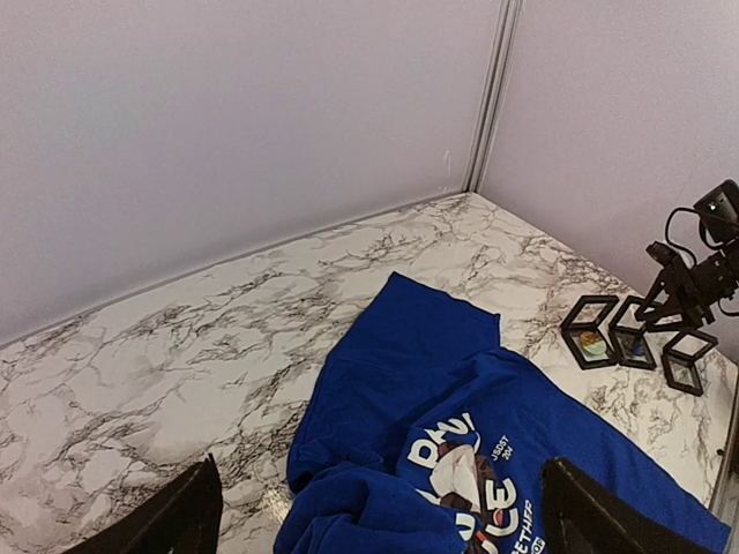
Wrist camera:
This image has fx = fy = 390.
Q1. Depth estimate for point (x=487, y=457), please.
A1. around 35 centimetres

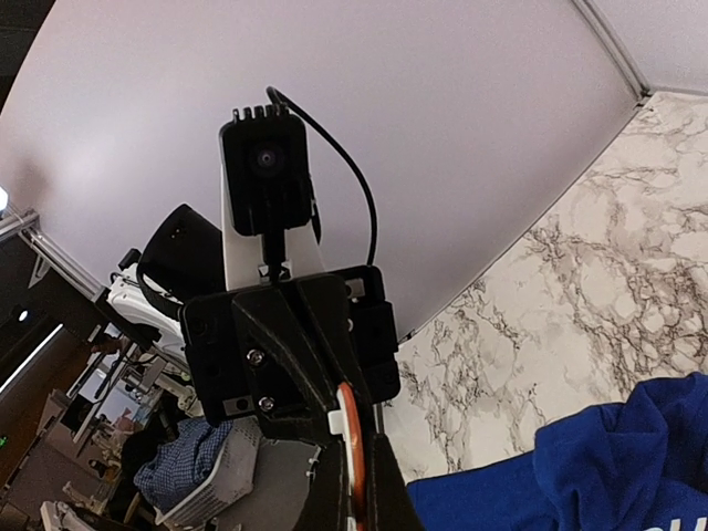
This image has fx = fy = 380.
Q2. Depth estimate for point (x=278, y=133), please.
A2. around 15 centimetres

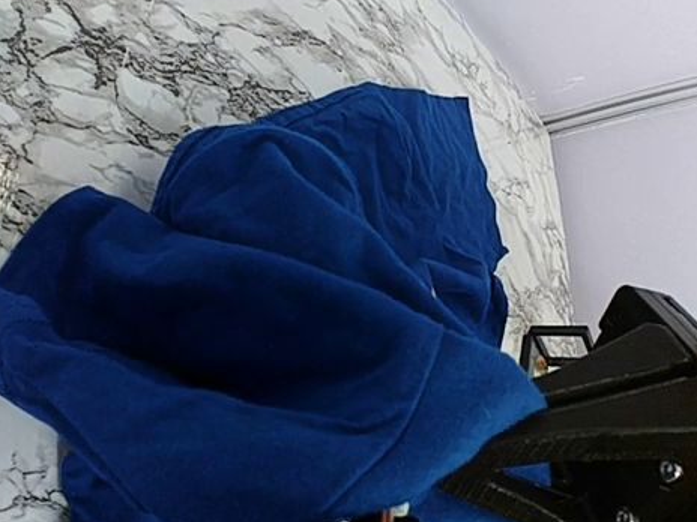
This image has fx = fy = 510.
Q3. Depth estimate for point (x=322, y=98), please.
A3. around 31 centimetres

